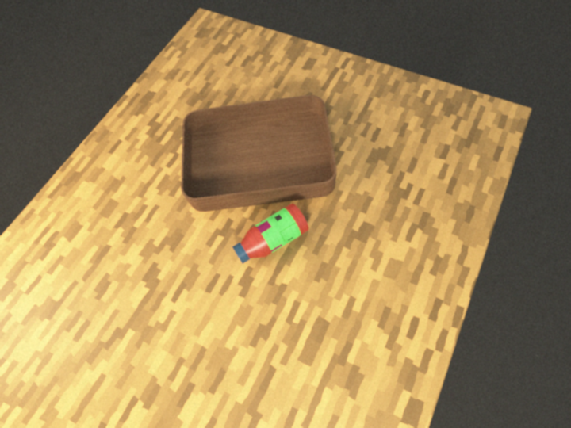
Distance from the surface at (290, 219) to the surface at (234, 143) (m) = 0.20
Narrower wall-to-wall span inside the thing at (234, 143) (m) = 0.17
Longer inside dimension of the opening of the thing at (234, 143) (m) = 0.24
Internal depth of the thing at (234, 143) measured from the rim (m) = 0.04
